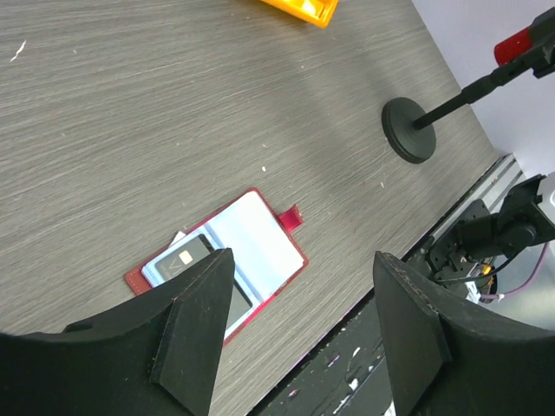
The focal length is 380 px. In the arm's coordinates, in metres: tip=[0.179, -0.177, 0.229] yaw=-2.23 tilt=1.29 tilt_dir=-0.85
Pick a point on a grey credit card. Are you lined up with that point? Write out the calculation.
Grey credit card: pixel (194, 250)
Going straight down, the gripper lands at: (164, 307)
Error right in the image ≈ 0.019 m
Error up in the image ≈ 0.051 m
Image right, in the arm's axes = (cos(yaw), sin(yaw)) = (cos(-2.23), sin(-2.23)) = (-0.612, -0.790)
Image up, in the arm's axes = (-sin(yaw), cos(yaw)) = (0.790, -0.612)
Move = error right * image right + error up * image up = 0.019 * (-0.612, -0.790) + 0.051 * (0.790, -0.612) = (0.029, -0.046) m
Target = tip + move = (0.179, -0.177) + (0.029, -0.046) = (0.208, -0.223) m
Length of the move = sqrt(0.029^2 + (-0.046)^2) = 0.054 m
Lined up (within 0.02 m)? 0.054 >= 0.02, so no
